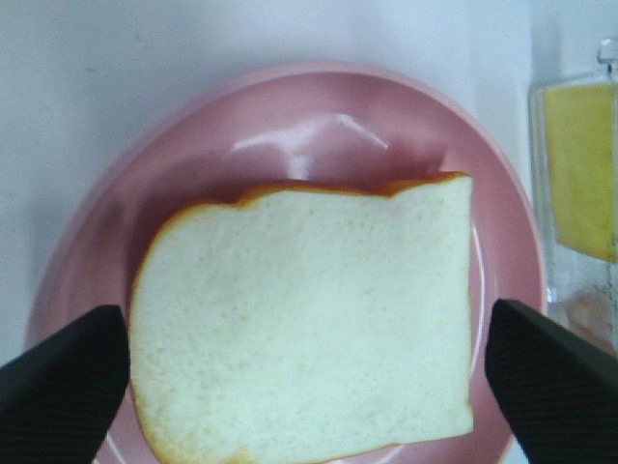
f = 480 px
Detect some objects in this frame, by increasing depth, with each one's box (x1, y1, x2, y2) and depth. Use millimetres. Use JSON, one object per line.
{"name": "white bread slice", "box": [129, 173, 472, 464], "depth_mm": 164}
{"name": "pink plate", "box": [28, 63, 544, 464], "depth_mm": 185}
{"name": "yellow sponge", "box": [545, 84, 617, 262], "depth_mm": 219}
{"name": "clear plastic container", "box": [529, 39, 618, 357], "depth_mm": 223}

